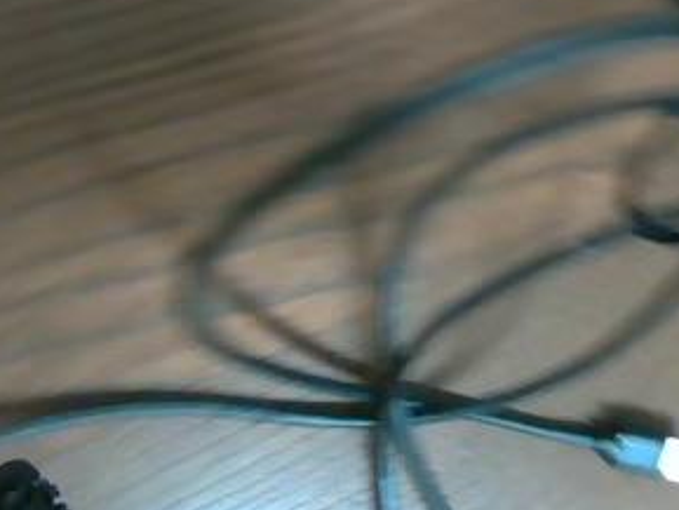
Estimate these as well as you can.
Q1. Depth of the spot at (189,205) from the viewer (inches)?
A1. 8.8 in

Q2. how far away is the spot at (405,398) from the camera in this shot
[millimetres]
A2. 231 mm

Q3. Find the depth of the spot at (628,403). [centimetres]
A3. 24.5 cm

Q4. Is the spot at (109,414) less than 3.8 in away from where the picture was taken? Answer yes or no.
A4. no

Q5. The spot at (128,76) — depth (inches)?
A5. 8.8 in

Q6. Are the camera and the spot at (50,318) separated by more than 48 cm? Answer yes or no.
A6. no

